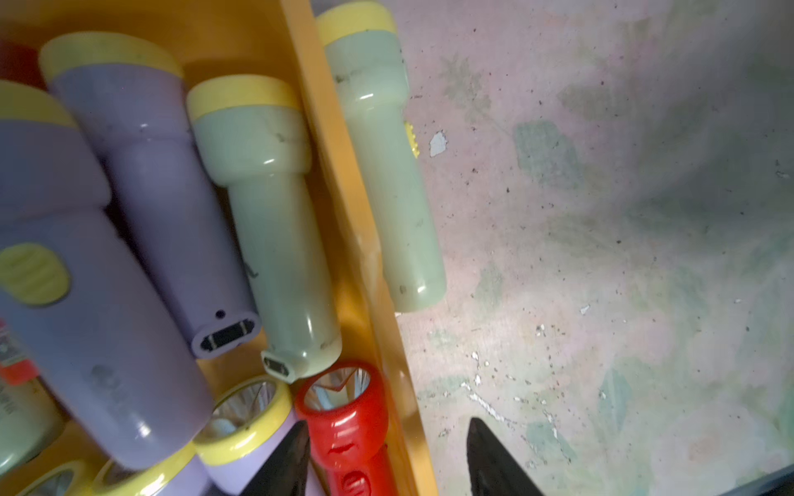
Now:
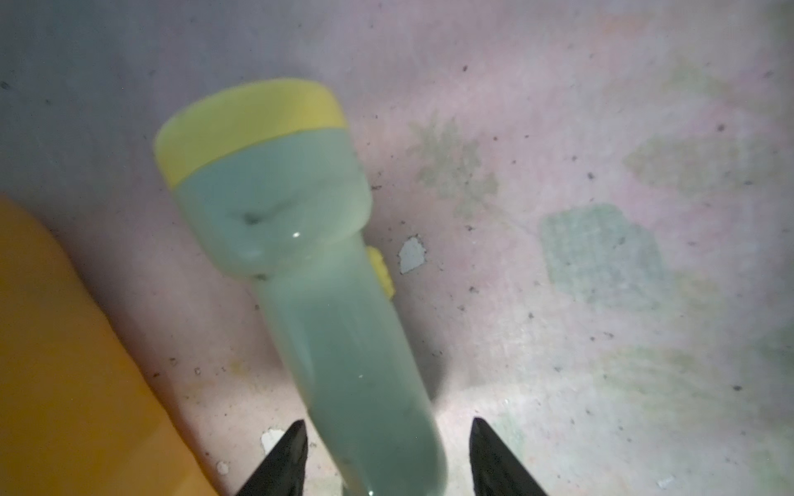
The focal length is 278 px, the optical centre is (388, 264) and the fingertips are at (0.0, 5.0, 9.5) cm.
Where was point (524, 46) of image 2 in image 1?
[506, 23]
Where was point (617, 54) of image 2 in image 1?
[552, 35]
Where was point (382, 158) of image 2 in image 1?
[424, 77]
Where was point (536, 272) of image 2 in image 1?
[511, 160]
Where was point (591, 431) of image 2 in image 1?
[542, 273]
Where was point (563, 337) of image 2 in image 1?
[526, 205]
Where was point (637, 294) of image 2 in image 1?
[565, 179]
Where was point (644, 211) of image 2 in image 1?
[567, 127]
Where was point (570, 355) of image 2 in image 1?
[530, 218]
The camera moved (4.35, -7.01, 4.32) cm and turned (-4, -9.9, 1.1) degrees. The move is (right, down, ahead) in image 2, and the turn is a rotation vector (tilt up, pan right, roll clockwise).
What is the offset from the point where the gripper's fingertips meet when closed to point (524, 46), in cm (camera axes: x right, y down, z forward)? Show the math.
Same point in image 1: (506, 23)
Lens distortion: small, but non-square pixels can throw off triangulation
Depth by eye ≈ 8.2 cm
Right of the camera ≈ 4.0 cm
Down from the camera ≈ -6.0 cm
From the fingertips = (right, down, depth) - fingertips = (4.0, -6.0, 8.2) - (0.0, 5.0, 9.5) = (4.0, -11.0, -1.3) cm
Would the fingertips close on that exact spot? no
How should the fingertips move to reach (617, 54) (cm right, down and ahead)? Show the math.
Same point in image 1: (552, 35)
Lens distortion: small, but non-square pixels can throw off triangulation
Depth by eye ≈ 8.1 cm
Right of the camera ≈ 6.7 cm
Down from the camera ≈ -5.7 cm
From the fingertips = (right, down, depth) - fingertips = (6.7, -5.7, 8.1) - (0.0, 5.0, 9.5) = (6.7, -10.7, -1.4) cm
Would the fingertips close on that exact spot? no
